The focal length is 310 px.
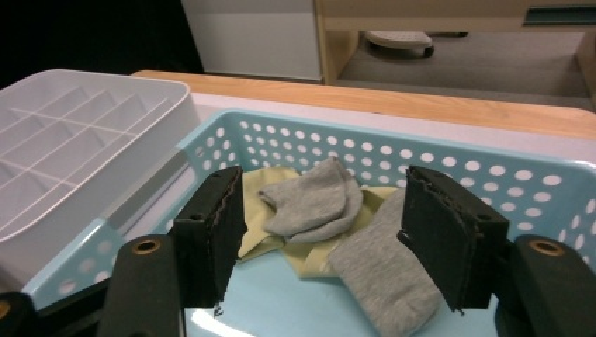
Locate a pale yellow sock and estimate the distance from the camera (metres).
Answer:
(263,211), 0.270 metres

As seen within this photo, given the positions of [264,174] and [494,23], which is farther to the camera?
[494,23]

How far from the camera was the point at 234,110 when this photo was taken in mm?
289

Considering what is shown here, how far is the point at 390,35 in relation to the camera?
1759 mm

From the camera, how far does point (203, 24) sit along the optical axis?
1575 mm

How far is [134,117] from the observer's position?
0.417 m

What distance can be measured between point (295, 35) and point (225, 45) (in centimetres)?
40.7

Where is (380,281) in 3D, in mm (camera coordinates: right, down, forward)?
(55, 75, 203)

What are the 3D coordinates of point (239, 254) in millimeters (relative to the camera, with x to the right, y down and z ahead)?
(-47, 71, 251)

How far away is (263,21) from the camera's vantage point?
146.6 centimetres

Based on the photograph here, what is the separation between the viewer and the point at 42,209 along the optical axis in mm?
281

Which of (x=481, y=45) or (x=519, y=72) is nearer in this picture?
(x=519, y=72)

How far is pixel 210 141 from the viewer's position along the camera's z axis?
281mm

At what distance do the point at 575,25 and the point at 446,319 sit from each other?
1412mm

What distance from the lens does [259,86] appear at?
0.532m

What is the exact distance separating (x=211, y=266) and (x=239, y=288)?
18.8cm

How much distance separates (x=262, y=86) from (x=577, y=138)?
0.426m
